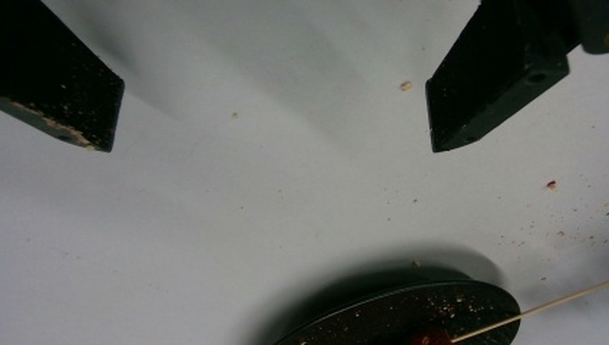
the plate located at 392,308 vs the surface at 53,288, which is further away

The plate located at 392,308.

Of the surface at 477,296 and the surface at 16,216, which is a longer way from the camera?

The surface at 477,296.

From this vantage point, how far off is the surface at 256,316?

Depth: 19.8 cm.

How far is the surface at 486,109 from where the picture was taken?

Maybe 6.5 cm.

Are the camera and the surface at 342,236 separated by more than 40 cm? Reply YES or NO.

NO

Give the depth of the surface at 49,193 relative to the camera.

Depth: 12.3 cm.

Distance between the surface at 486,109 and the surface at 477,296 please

Estimated: 18.0 cm.

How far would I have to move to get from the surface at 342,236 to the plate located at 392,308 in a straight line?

Roughly 6.7 cm in a straight line.

